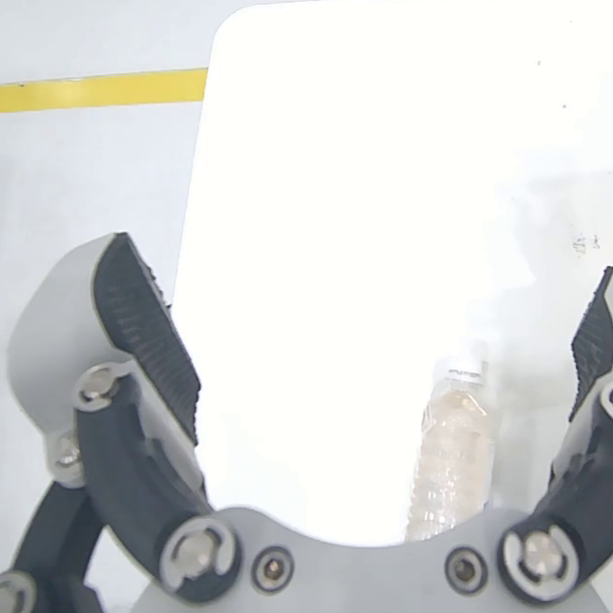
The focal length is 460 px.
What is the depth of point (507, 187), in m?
0.444
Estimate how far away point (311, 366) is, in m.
0.437
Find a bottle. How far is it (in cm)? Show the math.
Location: (451, 487)
Opposite edges: (421, 440), (493, 451)
Size in pixels = sqrt((493 - 421)**2 + (451 - 440)**2) = 73 px
Actual size ~ 6.3 cm
Distance = focal length * actual size / size in pixels = 460 * 6.3 / 73 = 39.7 cm
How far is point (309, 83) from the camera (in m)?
0.502
